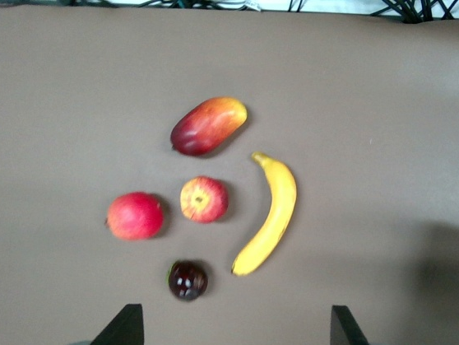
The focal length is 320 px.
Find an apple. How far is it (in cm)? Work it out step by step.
Pixel: (203, 200)
Edge pixels: (180, 199), (227, 199)
Apparent size = 227 - 180 = 47 px
Actual size ~ 6.6 cm
Depth = focal length * actual size / apparent size = 320 * 6.6 / 47 = 44.9 cm
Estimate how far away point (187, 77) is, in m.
0.509
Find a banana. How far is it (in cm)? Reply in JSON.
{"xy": [270, 214], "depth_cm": 47.5}
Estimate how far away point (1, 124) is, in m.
0.542
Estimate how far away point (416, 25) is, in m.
0.473
